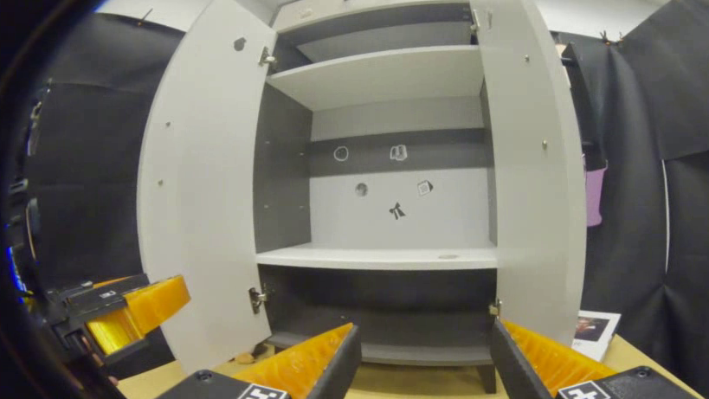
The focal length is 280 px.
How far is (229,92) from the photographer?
45.3cm

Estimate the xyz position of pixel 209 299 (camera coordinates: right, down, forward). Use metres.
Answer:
(-0.259, 0.181, 0.400)

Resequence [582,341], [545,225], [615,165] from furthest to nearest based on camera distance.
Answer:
[615,165], [582,341], [545,225]

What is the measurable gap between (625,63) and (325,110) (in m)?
1.282

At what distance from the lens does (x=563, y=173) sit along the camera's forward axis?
14.5 centimetres

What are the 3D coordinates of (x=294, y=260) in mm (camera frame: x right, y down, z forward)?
(-120, 130, 524)

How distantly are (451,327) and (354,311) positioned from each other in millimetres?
272

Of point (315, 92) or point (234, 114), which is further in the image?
point (315, 92)

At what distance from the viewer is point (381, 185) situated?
739 millimetres

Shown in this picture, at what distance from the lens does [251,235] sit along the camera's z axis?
0.538 m

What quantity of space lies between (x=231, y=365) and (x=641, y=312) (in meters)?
1.433

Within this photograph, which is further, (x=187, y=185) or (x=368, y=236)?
(x=368, y=236)

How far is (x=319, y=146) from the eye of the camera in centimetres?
80.3

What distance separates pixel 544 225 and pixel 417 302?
2.038ft

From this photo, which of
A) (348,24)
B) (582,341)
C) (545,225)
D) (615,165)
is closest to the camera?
(545,225)

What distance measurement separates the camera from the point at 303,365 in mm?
100

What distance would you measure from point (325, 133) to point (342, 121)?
6.2cm

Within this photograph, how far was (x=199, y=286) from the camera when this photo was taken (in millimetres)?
386

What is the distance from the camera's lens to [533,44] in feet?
0.524

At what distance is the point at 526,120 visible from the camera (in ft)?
0.704

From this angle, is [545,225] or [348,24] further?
[348,24]

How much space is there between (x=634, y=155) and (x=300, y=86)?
3.734 ft

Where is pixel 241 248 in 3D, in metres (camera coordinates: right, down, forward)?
(-0.224, 0.102, 0.506)
